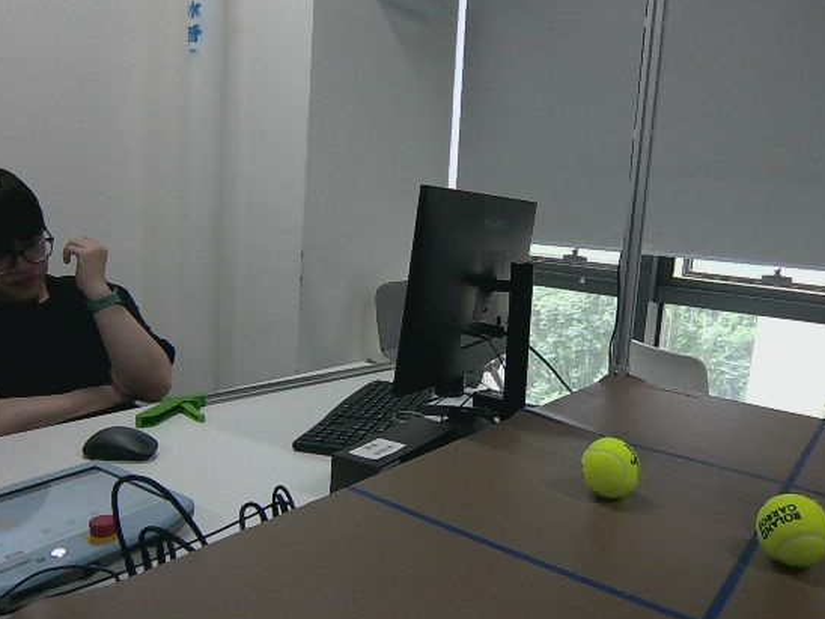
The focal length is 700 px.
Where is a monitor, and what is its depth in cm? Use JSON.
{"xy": [467, 303], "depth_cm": 120.4}
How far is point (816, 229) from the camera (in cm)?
234.8
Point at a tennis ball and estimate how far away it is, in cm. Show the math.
Pixel: (792, 520)
Endpoints: (794, 494), (794, 565)
Size in the image = 565 - 494 = 71 px
True size ≈ 6.6 cm
Distance from the camera = focal length · true size / size in the image = 700 · 6.6 / 71 = 65.1 cm
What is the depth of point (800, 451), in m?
1.048
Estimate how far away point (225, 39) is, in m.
2.425
